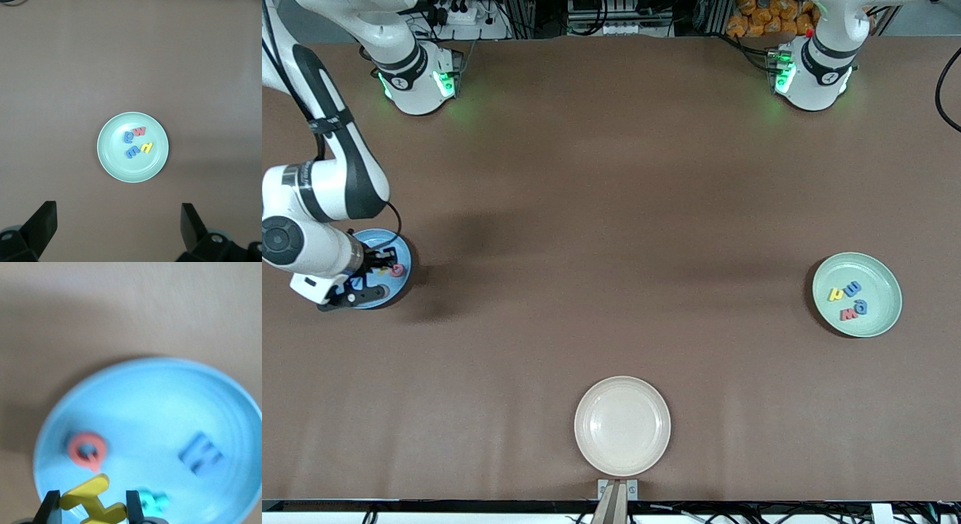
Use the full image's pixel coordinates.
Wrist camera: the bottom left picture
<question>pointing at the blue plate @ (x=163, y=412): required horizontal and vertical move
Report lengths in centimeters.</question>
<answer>You'd go 5.6 centimetres to the right and 4.7 centimetres up.</answer>
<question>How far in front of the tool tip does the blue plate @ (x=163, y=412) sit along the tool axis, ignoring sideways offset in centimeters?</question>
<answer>Around 6.4 centimetres forward.</answer>
